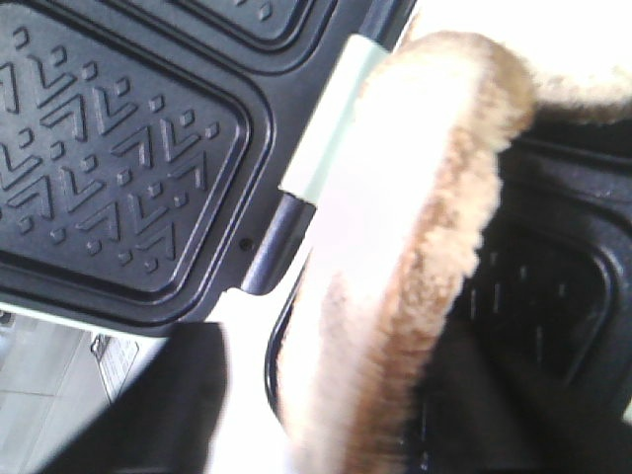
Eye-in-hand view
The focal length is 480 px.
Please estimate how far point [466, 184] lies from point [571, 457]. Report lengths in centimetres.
5.2
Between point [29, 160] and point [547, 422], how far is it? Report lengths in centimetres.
18.7
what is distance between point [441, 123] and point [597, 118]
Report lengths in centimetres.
4.4
